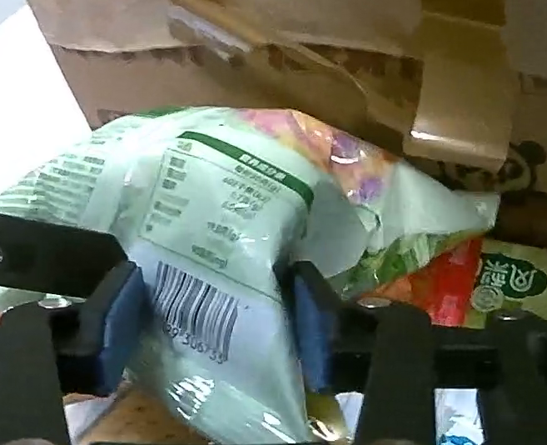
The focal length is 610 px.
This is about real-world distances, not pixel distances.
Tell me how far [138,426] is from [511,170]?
0.180m

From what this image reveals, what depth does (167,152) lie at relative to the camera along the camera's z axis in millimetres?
156

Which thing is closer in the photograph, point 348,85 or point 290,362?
point 290,362

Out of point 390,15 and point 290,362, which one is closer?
point 290,362

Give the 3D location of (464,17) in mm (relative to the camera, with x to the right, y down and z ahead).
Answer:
(65, -66, 193)

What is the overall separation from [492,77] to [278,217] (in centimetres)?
8.6

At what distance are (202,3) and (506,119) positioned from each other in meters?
0.135

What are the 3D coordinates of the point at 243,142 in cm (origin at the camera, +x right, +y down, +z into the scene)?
(-0.8, -2.0, 15.6)

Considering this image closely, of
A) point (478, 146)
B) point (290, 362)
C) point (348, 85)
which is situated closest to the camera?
point (290, 362)

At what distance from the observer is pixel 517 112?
8.32 inches

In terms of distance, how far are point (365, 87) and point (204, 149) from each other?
10.6cm

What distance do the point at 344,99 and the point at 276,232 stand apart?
12.8 centimetres

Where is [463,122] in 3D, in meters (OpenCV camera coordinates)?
(0.055, -0.027, 0.170)

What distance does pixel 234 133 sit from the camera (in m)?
0.159

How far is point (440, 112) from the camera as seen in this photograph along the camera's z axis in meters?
0.171

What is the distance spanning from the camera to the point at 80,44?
11.88 inches

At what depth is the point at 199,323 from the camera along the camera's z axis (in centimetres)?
12.7

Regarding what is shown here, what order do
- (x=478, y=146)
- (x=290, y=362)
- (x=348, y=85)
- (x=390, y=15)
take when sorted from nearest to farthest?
(x=290, y=362)
(x=478, y=146)
(x=390, y=15)
(x=348, y=85)

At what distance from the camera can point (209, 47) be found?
0.854 ft

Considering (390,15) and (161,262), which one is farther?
(390,15)

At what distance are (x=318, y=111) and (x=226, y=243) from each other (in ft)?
0.458

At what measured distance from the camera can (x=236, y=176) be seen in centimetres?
14.6

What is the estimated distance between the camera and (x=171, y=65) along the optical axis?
283 millimetres
